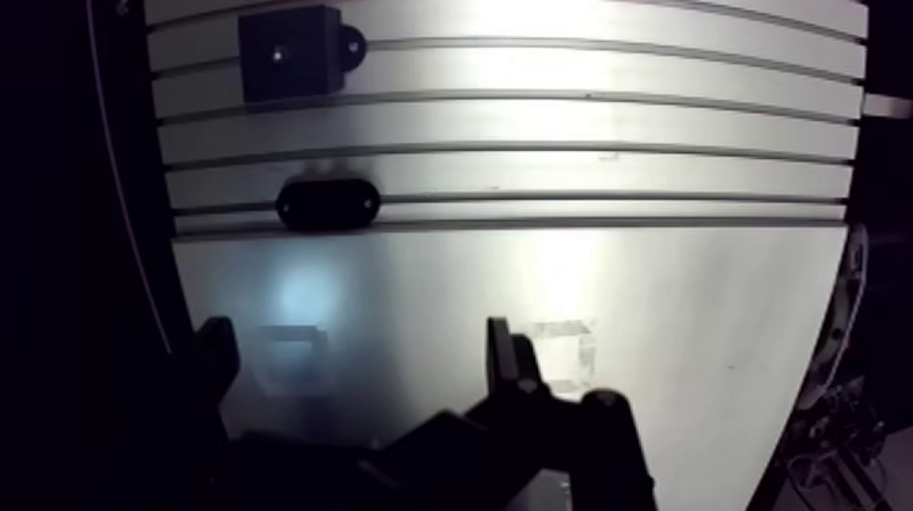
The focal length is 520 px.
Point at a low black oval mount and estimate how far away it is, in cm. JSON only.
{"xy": [334, 204], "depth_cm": 49.5}
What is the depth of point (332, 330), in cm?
55.6
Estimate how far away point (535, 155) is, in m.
0.49
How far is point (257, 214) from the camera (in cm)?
50.9
